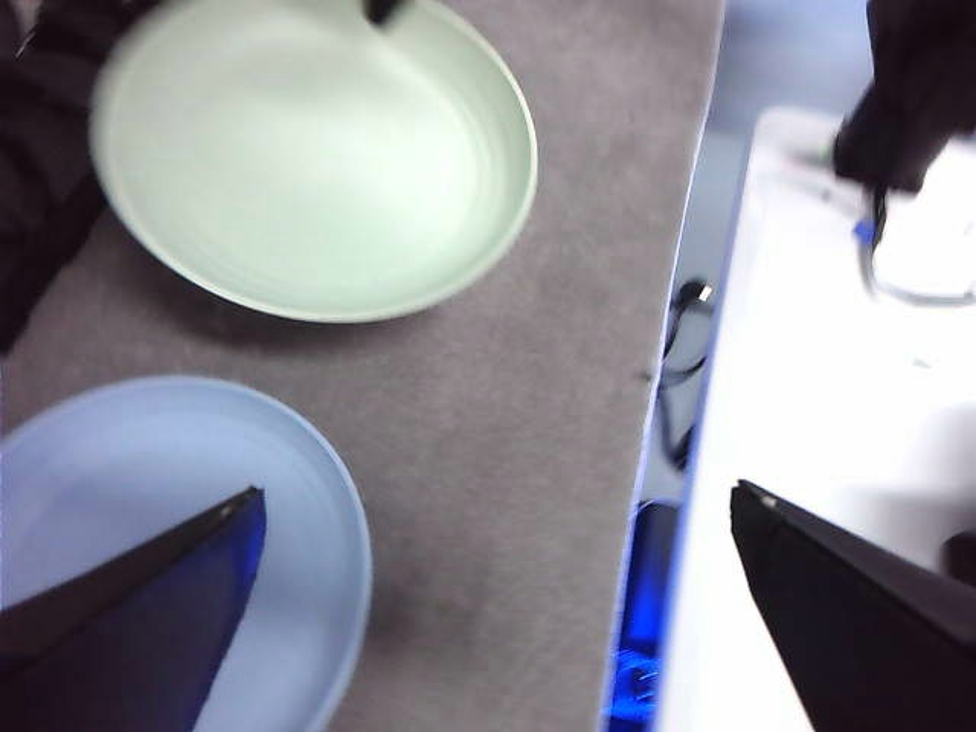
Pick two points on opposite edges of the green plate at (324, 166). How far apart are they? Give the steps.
True span ≈ 22.6 cm
Edge pixels: (95, 160), (536, 160)
Span in pixels = 536 - 95 = 441 px
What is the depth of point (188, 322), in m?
0.386
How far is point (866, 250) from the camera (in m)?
0.432
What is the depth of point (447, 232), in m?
0.411
